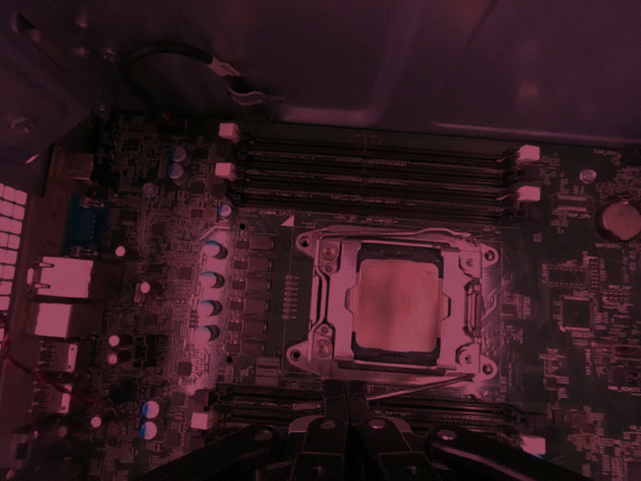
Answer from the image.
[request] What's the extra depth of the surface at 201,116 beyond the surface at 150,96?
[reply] 29 mm
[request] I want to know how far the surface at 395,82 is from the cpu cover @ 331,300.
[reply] 102 mm
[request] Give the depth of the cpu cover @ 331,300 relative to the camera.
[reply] 192 mm
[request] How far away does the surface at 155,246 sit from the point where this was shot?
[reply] 200 mm
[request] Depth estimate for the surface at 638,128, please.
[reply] 193 mm
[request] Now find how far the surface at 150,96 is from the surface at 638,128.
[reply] 235 mm
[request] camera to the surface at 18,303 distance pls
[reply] 163 mm
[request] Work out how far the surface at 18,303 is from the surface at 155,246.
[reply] 61 mm
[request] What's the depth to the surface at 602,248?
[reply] 203 mm
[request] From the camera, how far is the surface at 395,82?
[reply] 170 mm
